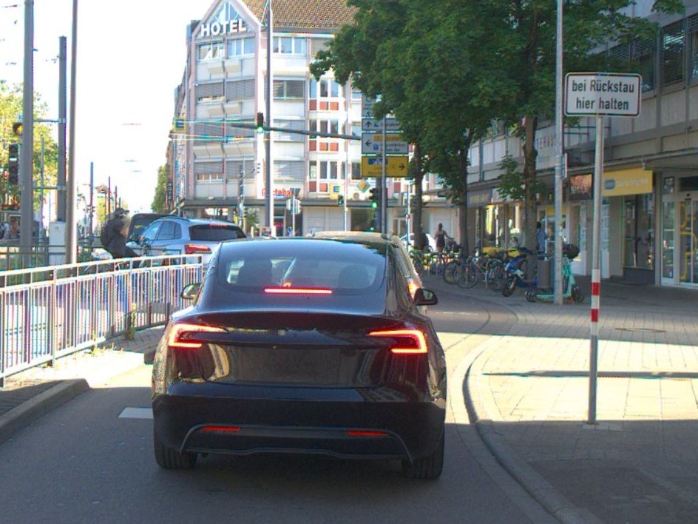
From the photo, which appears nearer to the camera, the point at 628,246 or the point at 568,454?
the point at 568,454

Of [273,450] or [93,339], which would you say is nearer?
[273,450]

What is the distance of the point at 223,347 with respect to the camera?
684cm

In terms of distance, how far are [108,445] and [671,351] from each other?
9.45m

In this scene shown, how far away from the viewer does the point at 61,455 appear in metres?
7.90

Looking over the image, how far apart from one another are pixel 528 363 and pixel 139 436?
6.48m

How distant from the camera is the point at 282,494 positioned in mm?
6917

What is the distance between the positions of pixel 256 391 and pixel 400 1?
2857 cm

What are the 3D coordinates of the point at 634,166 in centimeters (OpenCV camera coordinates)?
(735, -237, 3186)

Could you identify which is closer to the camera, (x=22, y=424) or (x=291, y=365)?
(x=291, y=365)

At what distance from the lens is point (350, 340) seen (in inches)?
269

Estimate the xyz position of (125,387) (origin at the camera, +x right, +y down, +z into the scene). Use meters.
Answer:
(-2.10, 1.13, 11.11)

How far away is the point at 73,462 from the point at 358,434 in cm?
210

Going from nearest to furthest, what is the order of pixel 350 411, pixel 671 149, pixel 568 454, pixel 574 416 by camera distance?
1. pixel 350 411
2. pixel 568 454
3. pixel 574 416
4. pixel 671 149

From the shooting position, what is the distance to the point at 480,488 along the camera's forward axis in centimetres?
737

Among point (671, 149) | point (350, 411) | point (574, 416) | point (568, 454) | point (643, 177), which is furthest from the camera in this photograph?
point (671, 149)

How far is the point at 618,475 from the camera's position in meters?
7.65

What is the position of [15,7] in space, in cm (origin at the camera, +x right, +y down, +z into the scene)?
(-725, -526, 2528)

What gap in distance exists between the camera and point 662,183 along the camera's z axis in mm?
33909

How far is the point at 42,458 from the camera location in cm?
780

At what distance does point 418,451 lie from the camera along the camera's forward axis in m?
7.11

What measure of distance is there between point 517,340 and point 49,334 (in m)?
7.61

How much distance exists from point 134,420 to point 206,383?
2.69 meters
